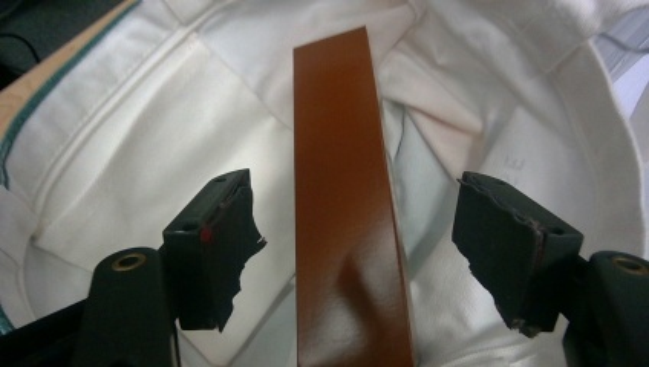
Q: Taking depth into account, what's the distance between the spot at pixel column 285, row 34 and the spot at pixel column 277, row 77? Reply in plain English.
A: Straight-line distance, the spot at pixel column 285, row 34 to the spot at pixel column 277, row 77: 3.1cm.
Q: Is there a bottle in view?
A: No
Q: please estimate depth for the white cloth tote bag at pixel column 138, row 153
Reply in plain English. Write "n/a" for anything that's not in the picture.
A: The range from the camera to the white cloth tote bag at pixel column 138, row 153 is 19.7cm.
